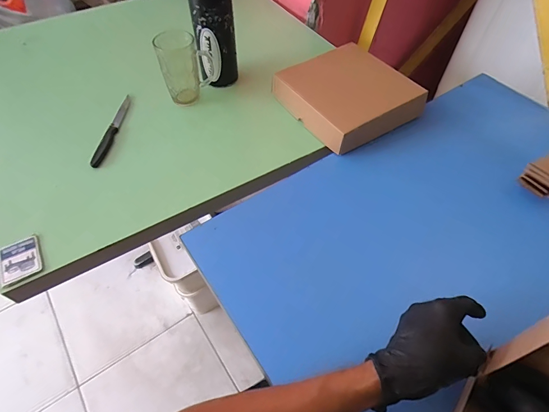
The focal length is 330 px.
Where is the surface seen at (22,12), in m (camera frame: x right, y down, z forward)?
(-0.876, -0.672, 1.152)

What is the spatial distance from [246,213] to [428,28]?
3.750 feet

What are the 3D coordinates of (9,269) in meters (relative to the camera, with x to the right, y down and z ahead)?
(-0.386, 0.092, 0.483)

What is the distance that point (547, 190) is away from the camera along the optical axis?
1.768 feet

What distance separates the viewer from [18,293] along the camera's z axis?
1.565ft

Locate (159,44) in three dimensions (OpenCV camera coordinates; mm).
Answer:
(-216, -304, 622)

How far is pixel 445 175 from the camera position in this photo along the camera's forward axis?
24.90 inches

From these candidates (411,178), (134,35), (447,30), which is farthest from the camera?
(447,30)

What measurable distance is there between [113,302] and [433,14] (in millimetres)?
1517

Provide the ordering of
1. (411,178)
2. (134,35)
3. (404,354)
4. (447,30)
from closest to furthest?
(404,354)
(411,178)
(134,35)
(447,30)

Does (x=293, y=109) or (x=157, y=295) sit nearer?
(x=293, y=109)

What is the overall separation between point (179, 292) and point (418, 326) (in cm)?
82.4

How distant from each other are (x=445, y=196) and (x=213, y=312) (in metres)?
0.849

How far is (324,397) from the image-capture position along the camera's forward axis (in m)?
0.309

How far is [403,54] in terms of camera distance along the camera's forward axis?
4.259ft

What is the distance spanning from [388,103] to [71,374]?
122.4 centimetres

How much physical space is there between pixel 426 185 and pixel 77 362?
3.753 ft

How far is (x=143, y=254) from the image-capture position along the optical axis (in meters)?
1.246

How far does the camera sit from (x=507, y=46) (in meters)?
1.000

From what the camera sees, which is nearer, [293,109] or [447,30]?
[293,109]

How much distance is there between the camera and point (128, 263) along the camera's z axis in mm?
1225

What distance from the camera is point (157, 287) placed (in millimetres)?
1216

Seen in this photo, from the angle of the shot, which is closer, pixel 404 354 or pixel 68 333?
pixel 404 354
